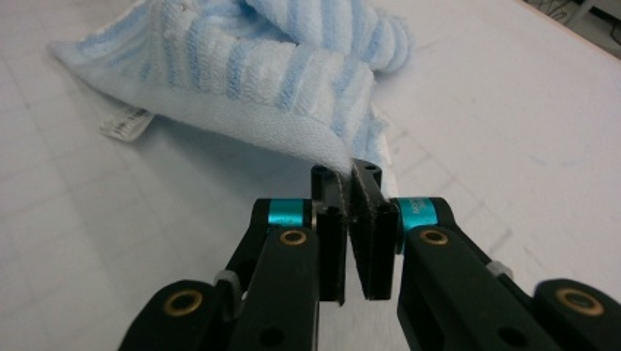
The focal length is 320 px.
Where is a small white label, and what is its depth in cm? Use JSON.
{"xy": [126, 123], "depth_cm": 16.1}
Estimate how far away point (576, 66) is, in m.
0.283
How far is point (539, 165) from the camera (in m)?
0.201
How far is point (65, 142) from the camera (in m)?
0.149
